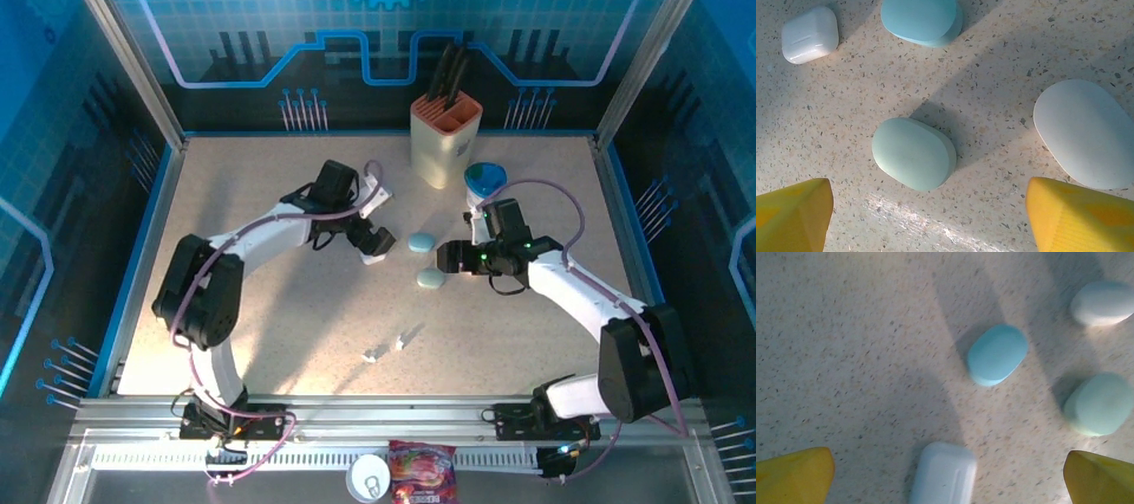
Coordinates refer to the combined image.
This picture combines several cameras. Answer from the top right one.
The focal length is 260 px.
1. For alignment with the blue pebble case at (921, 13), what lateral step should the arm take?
left by 0.4 cm
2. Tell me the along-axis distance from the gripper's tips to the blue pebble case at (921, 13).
approx. 11.3 cm
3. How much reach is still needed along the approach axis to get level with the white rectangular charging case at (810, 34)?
approx. 15.4 cm
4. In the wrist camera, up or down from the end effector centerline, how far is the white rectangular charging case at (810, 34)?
up by 2.0 cm
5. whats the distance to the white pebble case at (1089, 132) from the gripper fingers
approx. 9.1 cm
